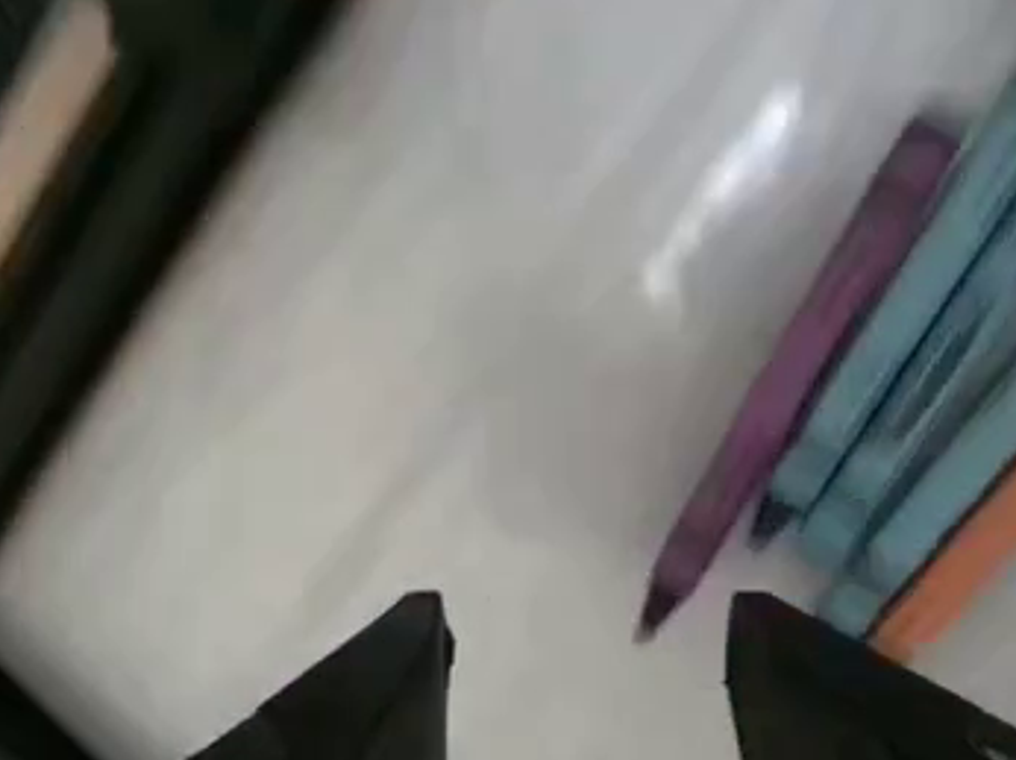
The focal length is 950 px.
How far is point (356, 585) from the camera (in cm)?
17.6
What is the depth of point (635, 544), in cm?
16.0
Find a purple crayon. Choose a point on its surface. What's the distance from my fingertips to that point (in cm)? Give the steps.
Where the fingertips would meet: pixel (587, 640), depth ≈ 11.0 cm
Purple crayon: pixel (891, 212), depth ≈ 14.1 cm
Forward = object depth - fingertip depth = 14.1 - 11.0 = 3.1 cm
Right of the fingertips ≈ 4.8 cm
Down from the fingertips ≈ -5.8 cm
Total distance = sqrt(forward^2 + right^2 + down^2) = sqrt(3.1^2 + 4.8^2 + (-5.8)^2) = 8.1 cm
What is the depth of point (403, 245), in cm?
16.5
